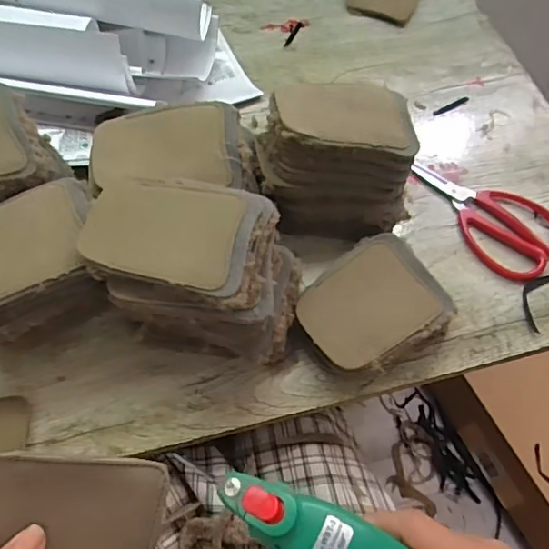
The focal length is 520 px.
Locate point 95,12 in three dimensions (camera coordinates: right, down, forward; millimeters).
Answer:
(-192, -282, 558)

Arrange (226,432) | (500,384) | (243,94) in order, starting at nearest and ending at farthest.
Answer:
(226,432) < (243,94) < (500,384)

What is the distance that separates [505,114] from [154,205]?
46.6cm

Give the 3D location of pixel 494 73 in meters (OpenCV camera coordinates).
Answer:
(0.282, -0.259, 0.667)

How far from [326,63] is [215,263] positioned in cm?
39.9

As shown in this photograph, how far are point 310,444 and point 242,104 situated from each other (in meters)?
0.388

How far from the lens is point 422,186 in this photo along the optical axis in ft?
1.845

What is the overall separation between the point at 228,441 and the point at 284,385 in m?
0.080

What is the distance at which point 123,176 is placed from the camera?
428mm

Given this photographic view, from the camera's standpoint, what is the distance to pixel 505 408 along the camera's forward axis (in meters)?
0.884

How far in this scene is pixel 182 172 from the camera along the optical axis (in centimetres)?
43.9

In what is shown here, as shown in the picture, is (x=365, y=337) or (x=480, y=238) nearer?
(x=365, y=337)

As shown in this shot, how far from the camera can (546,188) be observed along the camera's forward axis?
578mm

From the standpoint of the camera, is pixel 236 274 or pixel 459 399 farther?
pixel 459 399

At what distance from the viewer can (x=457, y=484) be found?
0.928 m

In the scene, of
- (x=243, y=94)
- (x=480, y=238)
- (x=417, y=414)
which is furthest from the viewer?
(x=417, y=414)

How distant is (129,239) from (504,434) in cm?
75.4

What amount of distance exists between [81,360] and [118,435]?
0.240 feet

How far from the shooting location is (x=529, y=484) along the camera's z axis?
850 mm

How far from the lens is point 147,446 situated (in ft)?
1.352

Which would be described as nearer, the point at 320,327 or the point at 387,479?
the point at 320,327

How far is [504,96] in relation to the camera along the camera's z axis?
2.141 ft

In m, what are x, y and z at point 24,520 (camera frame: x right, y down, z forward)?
(-0.137, 0.135, 0.284)
